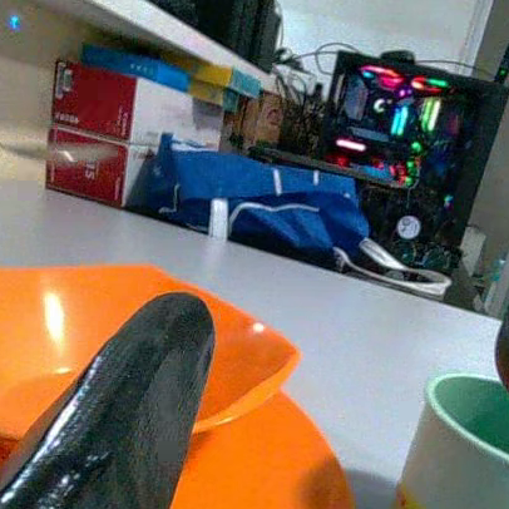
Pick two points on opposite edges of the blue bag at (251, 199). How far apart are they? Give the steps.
Actual size ≈ 37.0 cm
Opposite edges: (149, 174), (368, 229)
Apparent size = sqrt((368 - 149)^2 + (229 - 174)^2) = 226 px
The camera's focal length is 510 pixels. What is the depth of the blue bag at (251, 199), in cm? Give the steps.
Distance = focal length * actual size / apparent size = 510 * 37.0 / 226 = 83.5 cm
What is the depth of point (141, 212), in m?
0.83
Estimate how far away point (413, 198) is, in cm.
98.9
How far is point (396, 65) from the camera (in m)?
1.11
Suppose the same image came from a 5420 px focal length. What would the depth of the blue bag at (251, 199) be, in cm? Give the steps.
Distance = focal length * actual size / apparent size = 5420 * 37.0 / 226 = 887.3 cm
